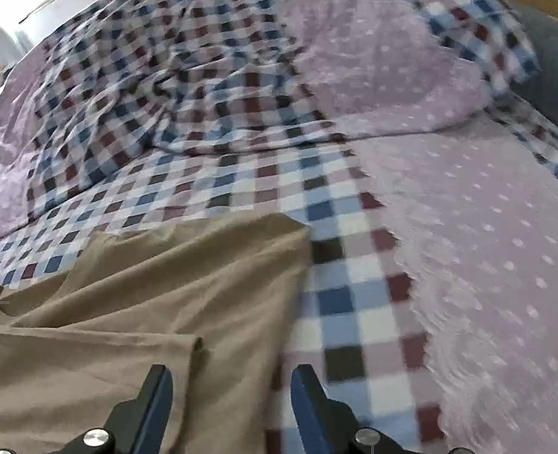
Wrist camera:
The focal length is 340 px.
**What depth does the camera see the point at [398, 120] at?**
about 41.9 cm

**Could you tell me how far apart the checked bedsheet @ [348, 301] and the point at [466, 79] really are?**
about 36.9 cm

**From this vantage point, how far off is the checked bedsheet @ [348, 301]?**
about 22.0 cm

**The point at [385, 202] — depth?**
about 28.9 cm

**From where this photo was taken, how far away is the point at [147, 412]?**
about 7.6 cm

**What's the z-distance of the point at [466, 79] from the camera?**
about 37.5 cm

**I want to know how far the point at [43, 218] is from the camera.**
about 45.5 cm

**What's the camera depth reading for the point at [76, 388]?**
about 18.3 cm

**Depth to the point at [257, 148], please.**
about 42.9 cm

